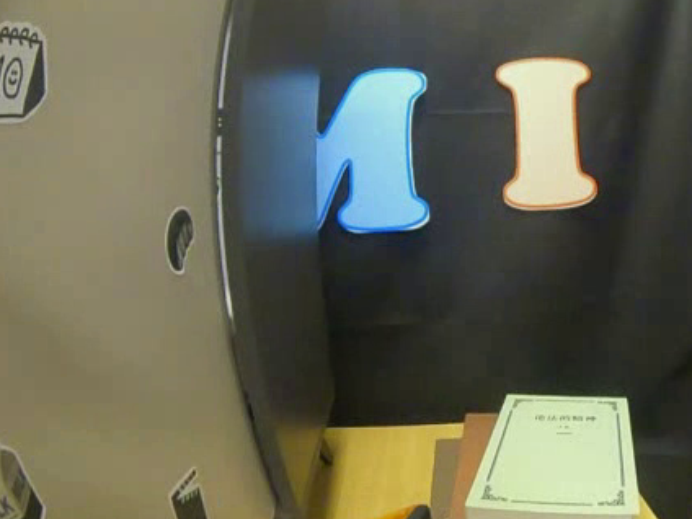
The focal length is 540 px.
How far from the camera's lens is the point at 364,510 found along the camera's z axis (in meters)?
0.568

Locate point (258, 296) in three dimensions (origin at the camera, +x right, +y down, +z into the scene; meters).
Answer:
(-0.072, 0.032, 0.421)

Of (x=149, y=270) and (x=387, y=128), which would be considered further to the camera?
(x=387, y=128)

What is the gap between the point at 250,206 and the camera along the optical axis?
1.339 feet

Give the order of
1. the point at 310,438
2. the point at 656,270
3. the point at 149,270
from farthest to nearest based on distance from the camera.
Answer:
the point at 656,270 → the point at 310,438 → the point at 149,270

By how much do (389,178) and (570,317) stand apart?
1.241 ft

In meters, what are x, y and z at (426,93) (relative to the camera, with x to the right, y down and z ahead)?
(0.108, -0.291, 0.771)

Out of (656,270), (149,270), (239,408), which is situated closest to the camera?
(149,270)

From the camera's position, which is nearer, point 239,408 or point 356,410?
point 239,408

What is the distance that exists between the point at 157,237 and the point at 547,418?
47.6 cm

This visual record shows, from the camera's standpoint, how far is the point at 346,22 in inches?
30.59

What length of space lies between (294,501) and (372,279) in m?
0.432

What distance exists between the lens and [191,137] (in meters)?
0.329

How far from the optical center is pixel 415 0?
767mm

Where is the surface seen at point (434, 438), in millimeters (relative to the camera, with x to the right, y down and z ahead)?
(118, 297, 720)

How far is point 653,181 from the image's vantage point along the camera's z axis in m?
0.711

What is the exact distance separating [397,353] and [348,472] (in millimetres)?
228

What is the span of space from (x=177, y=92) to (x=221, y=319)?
0.179 m

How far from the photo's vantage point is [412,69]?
771 millimetres

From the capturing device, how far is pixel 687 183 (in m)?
0.683

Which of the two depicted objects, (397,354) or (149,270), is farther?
(397,354)

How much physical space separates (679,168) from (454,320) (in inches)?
18.08

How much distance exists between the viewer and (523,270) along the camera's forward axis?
0.767 metres
